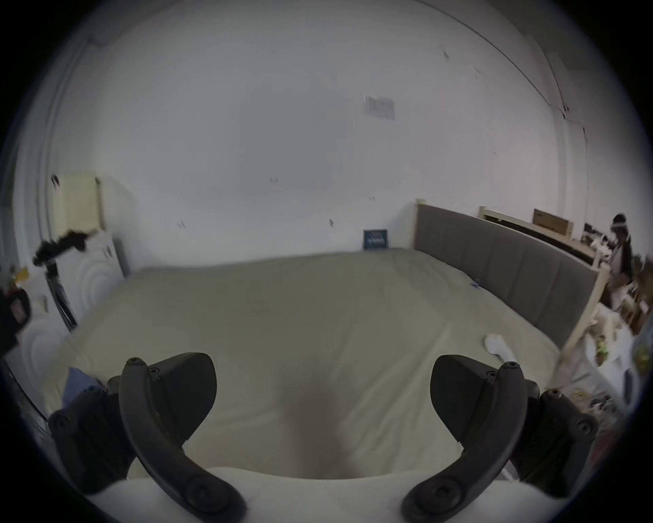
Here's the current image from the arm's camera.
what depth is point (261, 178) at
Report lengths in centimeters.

102.1 centimeters

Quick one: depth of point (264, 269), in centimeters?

97.8 centimeters

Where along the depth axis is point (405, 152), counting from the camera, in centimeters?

110.0 centimeters

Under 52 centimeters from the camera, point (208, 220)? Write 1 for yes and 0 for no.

0

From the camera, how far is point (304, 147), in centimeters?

100.1 centimeters

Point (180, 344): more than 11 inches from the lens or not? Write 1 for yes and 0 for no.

1

